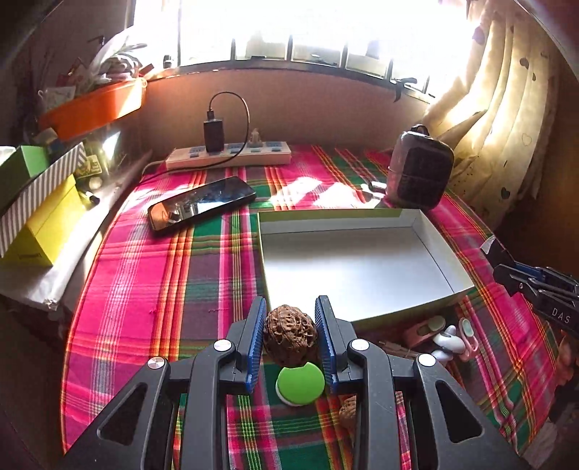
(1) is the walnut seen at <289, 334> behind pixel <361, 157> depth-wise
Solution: no
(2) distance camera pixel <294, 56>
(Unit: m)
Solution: 0.408 m
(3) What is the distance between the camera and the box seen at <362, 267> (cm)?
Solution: 25.1 cm
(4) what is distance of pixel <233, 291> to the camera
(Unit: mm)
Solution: 217 mm
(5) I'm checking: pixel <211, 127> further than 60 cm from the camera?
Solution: no
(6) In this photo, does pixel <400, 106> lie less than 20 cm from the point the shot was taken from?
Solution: no
